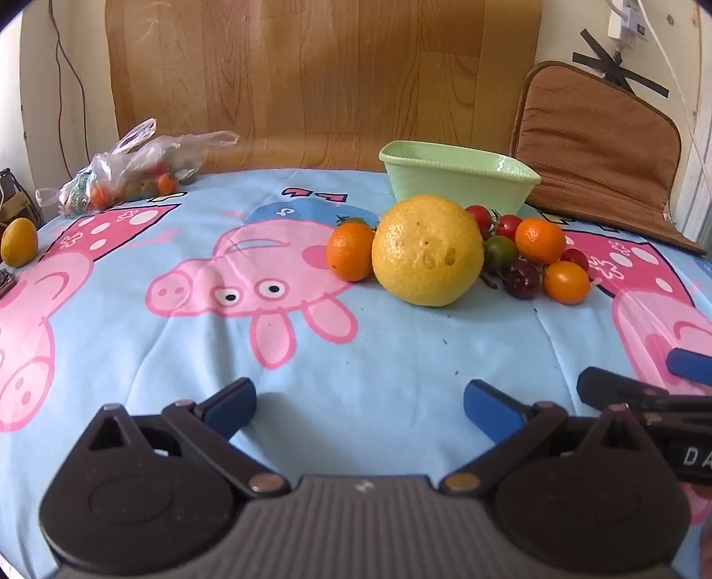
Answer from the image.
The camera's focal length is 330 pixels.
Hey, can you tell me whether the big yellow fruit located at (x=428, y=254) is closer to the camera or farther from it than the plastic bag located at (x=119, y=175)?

Closer

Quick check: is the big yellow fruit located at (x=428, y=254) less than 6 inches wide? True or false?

True

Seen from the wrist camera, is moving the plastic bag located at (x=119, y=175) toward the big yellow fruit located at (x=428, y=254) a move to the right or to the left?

Right

